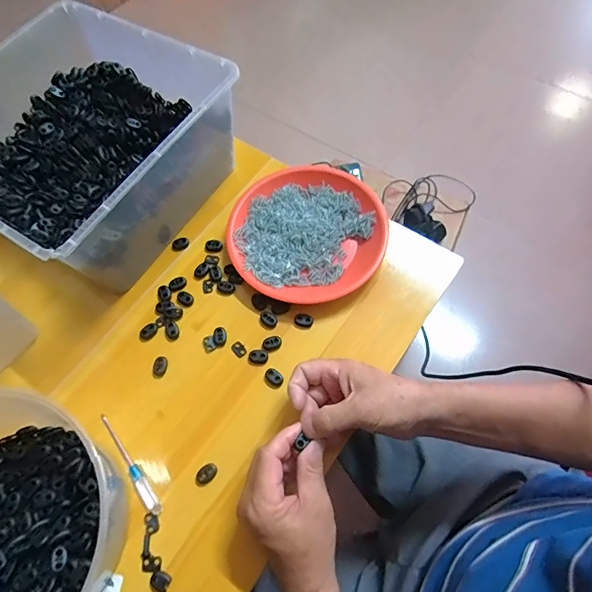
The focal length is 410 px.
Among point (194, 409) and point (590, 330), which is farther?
point (590, 330)

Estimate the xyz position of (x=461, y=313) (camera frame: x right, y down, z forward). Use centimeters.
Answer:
(45.2, 4.9, 112.8)

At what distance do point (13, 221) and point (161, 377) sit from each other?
27.1cm

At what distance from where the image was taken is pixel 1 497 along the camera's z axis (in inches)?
16.17

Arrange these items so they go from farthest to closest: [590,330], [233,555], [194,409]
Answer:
[590,330] → [194,409] → [233,555]

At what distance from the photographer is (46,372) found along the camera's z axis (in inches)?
18.88

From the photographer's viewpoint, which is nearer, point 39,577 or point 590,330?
point 39,577

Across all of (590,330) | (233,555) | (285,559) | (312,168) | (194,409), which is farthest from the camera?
(590,330)

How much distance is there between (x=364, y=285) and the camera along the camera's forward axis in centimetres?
48.3

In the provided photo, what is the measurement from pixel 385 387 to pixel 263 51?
208.0cm

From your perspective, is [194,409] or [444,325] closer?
[194,409]

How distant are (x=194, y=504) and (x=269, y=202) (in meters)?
0.360

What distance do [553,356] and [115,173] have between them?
1.093 m

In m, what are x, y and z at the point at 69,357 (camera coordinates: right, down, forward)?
(-0.269, 0.073, 0.490)

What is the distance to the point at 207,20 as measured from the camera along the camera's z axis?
6.061 feet

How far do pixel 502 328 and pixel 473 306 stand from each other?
0.094 meters

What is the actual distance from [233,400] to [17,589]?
247 millimetres

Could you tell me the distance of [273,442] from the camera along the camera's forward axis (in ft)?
1.196

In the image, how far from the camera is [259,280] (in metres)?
0.486

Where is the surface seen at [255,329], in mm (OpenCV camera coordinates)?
(-47, 39, 483)

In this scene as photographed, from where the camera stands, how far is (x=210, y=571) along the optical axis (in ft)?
1.263

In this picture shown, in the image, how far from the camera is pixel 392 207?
86.9cm

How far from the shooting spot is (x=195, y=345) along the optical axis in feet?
1.578
